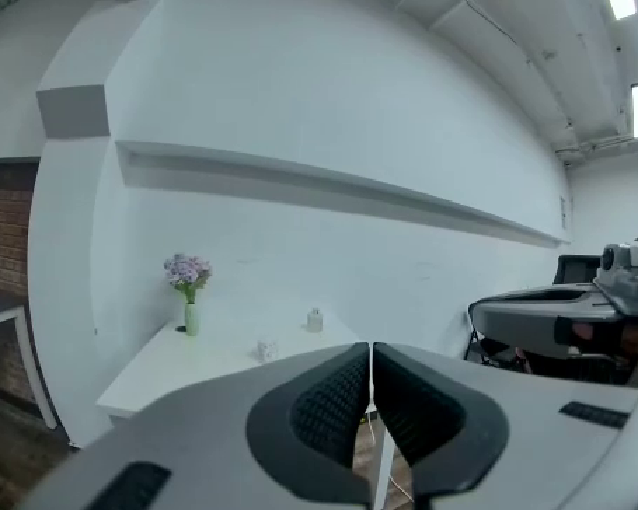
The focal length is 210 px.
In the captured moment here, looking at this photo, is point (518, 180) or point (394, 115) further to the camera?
point (518, 180)

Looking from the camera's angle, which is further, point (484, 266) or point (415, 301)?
point (484, 266)

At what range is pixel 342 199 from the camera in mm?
1103

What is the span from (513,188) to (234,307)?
2366 mm

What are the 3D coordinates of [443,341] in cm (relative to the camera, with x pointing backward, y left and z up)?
(-134.2, -89.0, -66.4)

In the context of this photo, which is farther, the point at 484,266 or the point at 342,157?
the point at 484,266

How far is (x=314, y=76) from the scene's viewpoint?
0.87 meters

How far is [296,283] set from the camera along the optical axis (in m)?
1.05

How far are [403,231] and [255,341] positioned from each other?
0.98 metres

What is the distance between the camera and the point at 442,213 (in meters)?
1.31

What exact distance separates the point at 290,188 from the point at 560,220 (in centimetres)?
374.5

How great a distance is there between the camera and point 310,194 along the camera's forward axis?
3.465 ft

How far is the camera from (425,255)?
126.9cm

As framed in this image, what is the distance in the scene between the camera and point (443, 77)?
1.13m

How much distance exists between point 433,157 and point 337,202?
676 mm

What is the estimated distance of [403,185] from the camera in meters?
1.02

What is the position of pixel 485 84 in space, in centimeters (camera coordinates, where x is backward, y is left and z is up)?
(-130.0, -157.6, 171.8)

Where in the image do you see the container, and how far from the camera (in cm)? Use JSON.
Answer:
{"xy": [314, 320], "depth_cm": 92.3}
